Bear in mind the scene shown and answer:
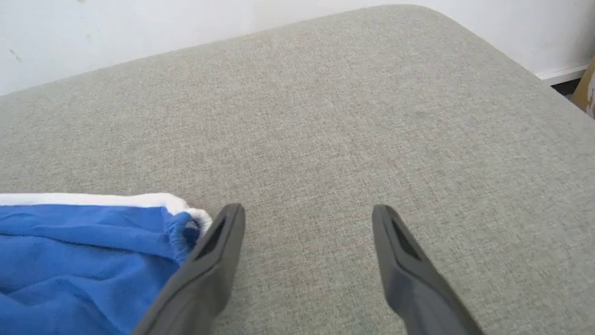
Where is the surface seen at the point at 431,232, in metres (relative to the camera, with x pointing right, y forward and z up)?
(0.074, 0.181, -0.036)

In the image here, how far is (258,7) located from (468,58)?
0.323 meters

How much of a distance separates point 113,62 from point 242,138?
0.382 m

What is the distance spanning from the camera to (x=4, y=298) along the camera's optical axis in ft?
0.508

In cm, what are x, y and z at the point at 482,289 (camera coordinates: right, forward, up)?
(9.1, 16.0, -6.0)

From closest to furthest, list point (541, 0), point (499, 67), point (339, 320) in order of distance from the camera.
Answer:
point (339, 320) < point (499, 67) < point (541, 0)

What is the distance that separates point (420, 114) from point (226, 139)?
14.5 cm

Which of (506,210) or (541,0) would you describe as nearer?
(506,210)

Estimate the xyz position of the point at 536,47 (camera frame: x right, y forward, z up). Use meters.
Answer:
(0.490, 0.661, 0.245)

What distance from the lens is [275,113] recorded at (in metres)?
0.263

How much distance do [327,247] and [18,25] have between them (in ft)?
1.730

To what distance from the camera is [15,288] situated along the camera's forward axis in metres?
0.167

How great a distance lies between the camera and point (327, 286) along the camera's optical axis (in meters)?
0.169

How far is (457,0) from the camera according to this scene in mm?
557

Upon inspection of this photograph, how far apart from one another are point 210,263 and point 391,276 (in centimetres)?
4.5

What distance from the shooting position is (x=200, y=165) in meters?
0.231

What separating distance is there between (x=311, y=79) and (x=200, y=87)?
0.099 meters

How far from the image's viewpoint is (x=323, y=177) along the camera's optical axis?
0.699 feet

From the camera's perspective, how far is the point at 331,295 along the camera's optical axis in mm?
166

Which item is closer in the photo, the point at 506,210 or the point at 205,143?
the point at 506,210

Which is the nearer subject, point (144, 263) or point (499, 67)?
point (144, 263)

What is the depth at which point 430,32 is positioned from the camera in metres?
0.353

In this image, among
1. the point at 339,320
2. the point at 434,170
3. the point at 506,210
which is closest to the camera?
the point at 339,320
